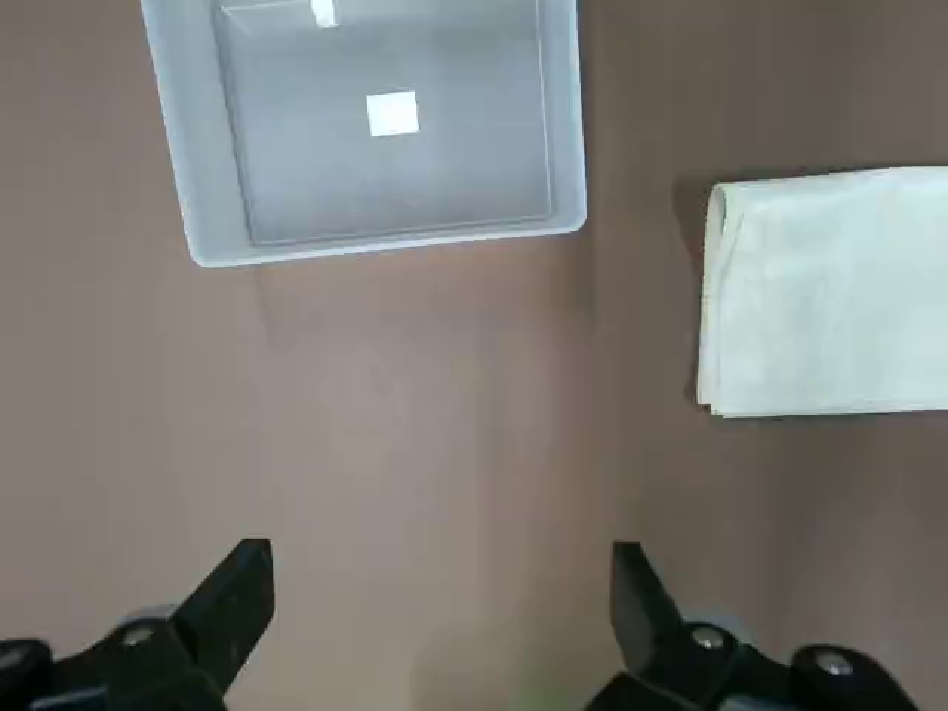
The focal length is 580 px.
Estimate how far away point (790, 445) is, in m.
0.597
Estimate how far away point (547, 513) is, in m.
0.614
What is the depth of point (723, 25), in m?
0.519
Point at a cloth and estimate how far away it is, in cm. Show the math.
Location: (824, 299)
Endpoints: (822, 177), (822, 414)
Size in pixels = 414 − 177 = 237 px
Actual size ≈ 23.0 cm
Depth = focal length × actual size / size in pixels = 580 × 23.0 / 237 = 56.3 cm
